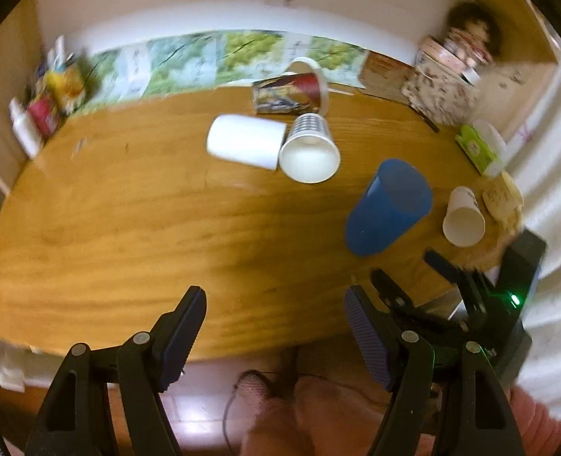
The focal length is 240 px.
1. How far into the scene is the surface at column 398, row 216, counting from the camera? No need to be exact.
~18 cm
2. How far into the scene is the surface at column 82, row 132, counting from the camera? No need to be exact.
~29 cm
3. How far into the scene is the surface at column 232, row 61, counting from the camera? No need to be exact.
~43 cm
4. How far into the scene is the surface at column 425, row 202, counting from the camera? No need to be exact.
~18 cm
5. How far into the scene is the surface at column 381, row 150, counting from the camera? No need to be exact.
~37 cm
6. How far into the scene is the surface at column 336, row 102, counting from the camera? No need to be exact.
~43 cm
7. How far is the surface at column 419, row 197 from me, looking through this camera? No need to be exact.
~18 cm
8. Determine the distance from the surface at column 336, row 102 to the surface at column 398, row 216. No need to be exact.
~36 cm
